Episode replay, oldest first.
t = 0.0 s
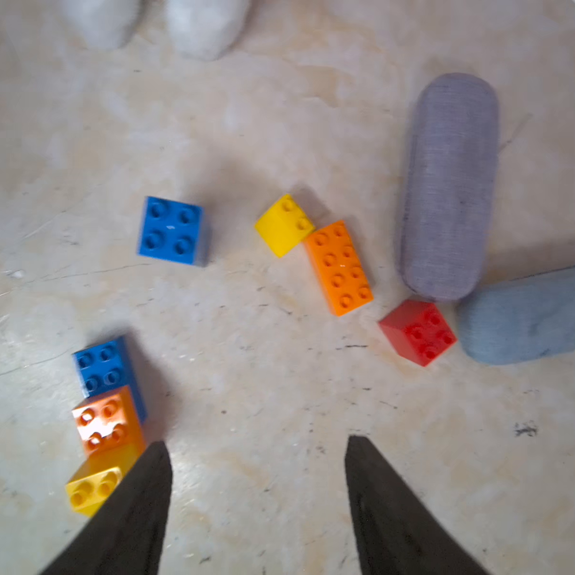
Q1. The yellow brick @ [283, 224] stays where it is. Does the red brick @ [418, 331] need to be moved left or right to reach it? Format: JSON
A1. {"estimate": "left"}

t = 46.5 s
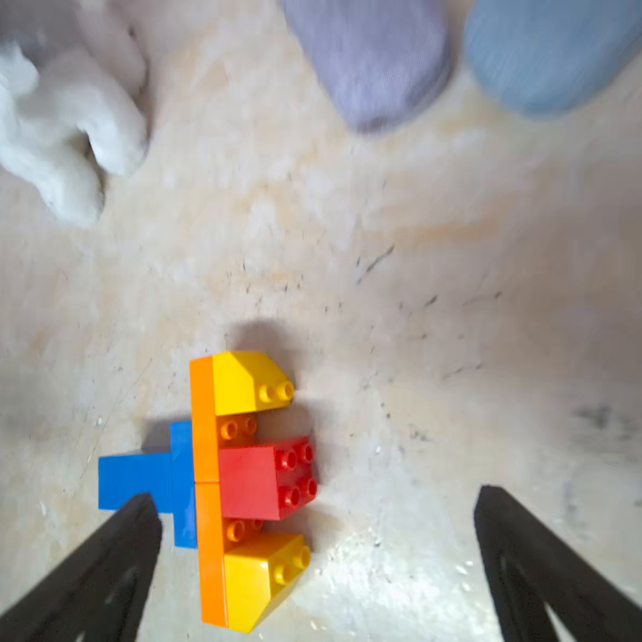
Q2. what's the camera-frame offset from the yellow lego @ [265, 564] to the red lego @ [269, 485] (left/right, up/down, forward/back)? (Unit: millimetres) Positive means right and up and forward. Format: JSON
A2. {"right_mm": 1, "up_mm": 33, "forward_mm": 6}

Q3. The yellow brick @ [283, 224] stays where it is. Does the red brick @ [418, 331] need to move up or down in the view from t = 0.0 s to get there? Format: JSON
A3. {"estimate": "up"}

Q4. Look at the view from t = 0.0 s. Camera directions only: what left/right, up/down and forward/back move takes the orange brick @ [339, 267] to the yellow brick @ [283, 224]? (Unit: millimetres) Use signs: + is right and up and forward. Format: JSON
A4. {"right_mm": -44, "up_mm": 28, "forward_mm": -14}

